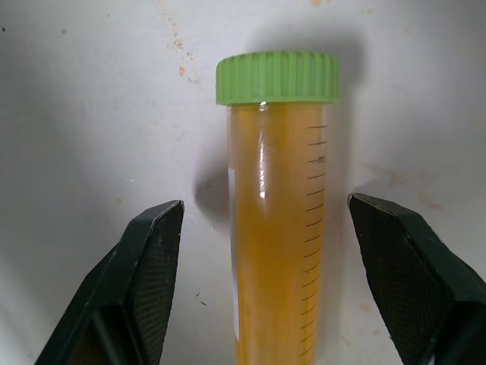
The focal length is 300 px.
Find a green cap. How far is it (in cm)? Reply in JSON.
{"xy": [285, 76], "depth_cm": 7.1}
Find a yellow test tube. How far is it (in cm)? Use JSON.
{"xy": [276, 93], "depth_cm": 7.2}
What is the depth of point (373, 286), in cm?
8.7
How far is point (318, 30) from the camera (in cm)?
8.9
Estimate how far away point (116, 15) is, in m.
0.100
